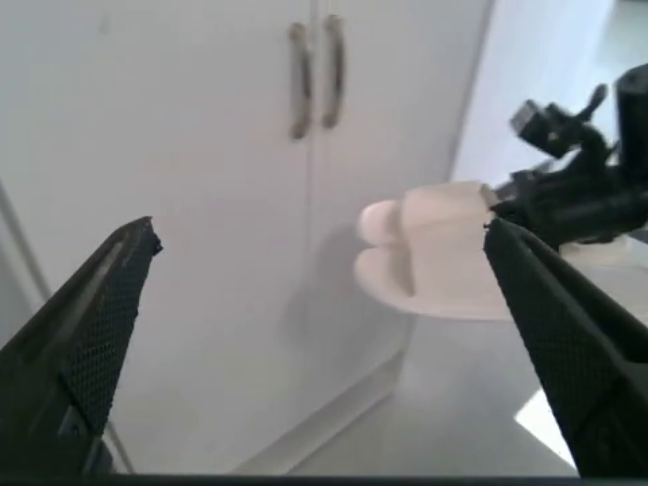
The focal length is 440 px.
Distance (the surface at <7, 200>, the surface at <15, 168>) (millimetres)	25
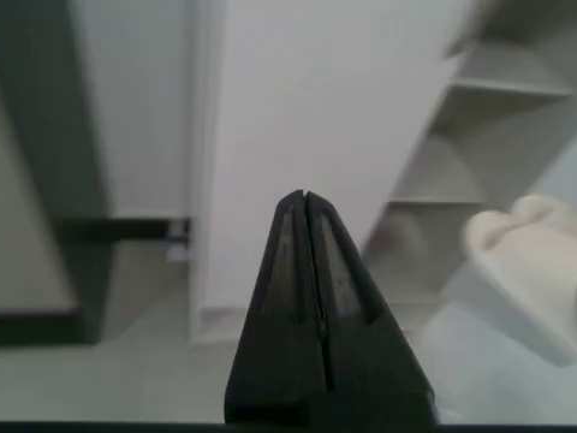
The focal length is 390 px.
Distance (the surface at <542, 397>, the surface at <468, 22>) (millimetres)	907
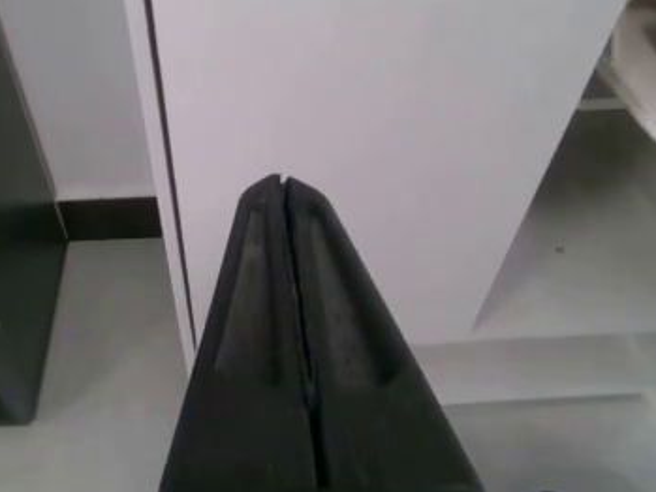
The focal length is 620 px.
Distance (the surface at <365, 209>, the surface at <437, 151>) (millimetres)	73
